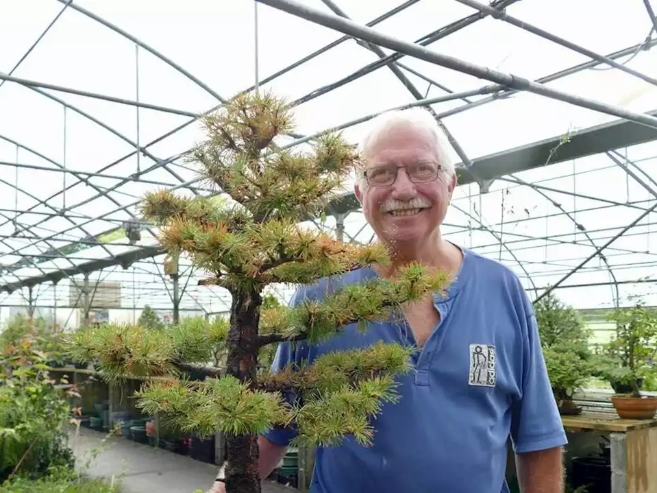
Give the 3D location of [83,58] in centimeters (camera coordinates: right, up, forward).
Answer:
(-217, 166, 578)

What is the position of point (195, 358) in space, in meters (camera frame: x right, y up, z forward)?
(-0.23, -0.20, 1.15)

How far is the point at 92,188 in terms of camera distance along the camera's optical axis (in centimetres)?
878

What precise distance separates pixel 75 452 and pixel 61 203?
4.61 metres

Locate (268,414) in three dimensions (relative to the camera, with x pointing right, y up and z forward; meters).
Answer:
(-0.08, -0.24, 0.93)

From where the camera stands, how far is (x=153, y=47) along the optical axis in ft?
17.9

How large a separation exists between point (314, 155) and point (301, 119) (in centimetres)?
12

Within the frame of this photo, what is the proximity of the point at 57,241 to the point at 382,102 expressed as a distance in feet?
28.0

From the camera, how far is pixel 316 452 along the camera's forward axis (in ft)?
4.39

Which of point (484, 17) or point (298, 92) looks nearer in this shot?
point (484, 17)

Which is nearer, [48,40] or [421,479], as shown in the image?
[421,479]

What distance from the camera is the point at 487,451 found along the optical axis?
1212 mm

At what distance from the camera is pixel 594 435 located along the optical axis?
423 centimetres

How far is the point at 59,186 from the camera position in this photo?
9325 millimetres

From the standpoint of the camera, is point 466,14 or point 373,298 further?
point 466,14

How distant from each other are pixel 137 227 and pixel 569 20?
271 inches

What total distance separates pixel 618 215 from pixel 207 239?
957 centimetres

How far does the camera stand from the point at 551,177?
8.20 m

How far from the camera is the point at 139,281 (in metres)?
15.8

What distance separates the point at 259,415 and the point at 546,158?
5.26 metres

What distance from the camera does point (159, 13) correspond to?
5081 mm

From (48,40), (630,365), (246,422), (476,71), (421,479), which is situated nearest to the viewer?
(246,422)

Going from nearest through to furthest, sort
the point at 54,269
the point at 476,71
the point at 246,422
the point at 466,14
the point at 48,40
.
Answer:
1. the point at 246,422
2. the point at 476,71
3. the point at 466,14
4. the point at 48,40
5. the point at 54,269
